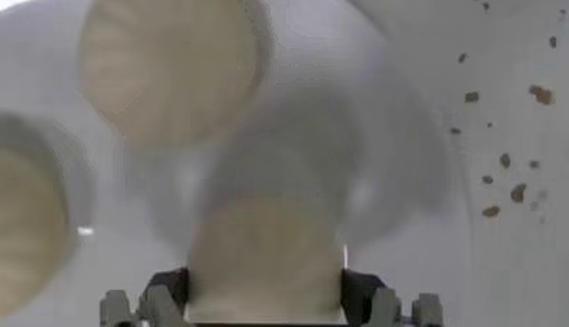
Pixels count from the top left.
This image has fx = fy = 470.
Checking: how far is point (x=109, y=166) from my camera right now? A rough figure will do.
roughly 23 centimetres

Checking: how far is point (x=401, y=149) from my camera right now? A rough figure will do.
roughly 25 centimetres

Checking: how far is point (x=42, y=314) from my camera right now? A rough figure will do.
roughly 22 centimetres

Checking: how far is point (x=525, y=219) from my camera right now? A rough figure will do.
roughly 27 centimetres

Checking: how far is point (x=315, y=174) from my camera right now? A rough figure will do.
roughly 25 centimetres

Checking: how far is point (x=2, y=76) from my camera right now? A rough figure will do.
roughly 21 centimetres

